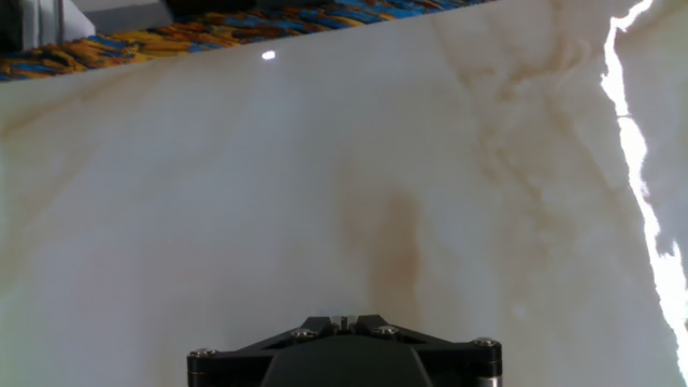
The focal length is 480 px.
Operator: Let me know the depth of pixel <320, 215>. (Unit: inches) A rough figure will do.
Robot: 17
Operator: What's the distance to pixel <353, 270> from the camera position? (Unit: inches) A rough figure will do.
Robot: 16
Operator: From where this photo was taken, how far away is pixel <573, 264>? (Unit: inches) A rough figure will do.
Robot: 16
Operator: Depth reading at pixel <44, 88>? (Unit: inches) A rough figure will do.
Robot: 18
